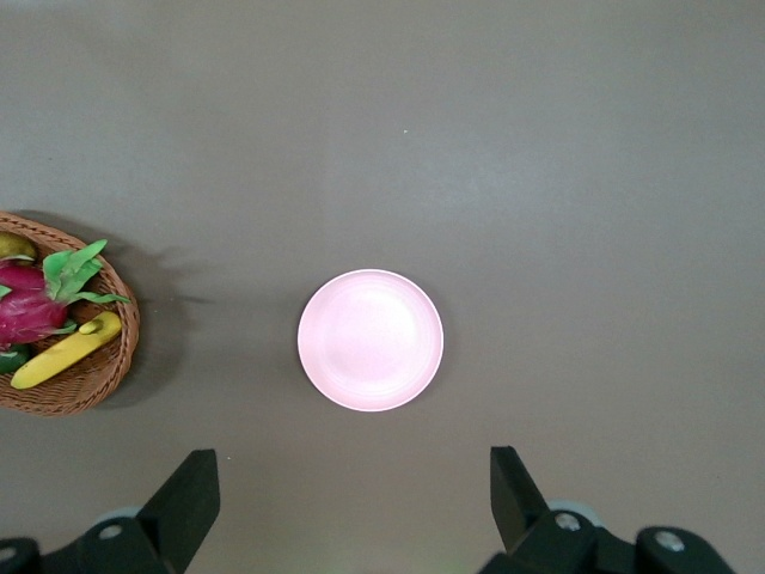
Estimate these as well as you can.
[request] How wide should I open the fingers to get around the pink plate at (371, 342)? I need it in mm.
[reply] About 199 mm
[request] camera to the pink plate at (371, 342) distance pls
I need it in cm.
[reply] About 64.3 cm
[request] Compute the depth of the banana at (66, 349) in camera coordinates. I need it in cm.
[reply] About 59.6 cm
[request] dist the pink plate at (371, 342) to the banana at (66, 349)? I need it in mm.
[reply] About 398 mm
